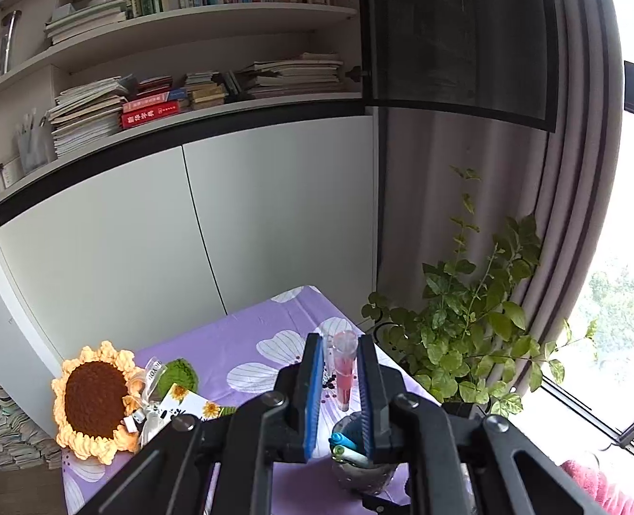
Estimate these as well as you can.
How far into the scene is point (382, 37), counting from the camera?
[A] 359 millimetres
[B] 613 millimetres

B

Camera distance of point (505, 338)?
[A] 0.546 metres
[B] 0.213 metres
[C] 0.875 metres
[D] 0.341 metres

A

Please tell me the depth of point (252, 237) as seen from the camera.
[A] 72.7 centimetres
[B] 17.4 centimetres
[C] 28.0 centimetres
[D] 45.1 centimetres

A

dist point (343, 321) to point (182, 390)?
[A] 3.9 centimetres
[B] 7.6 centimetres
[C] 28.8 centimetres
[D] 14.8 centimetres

C

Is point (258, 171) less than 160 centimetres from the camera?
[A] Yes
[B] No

A

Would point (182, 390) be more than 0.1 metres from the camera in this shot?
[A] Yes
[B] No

A

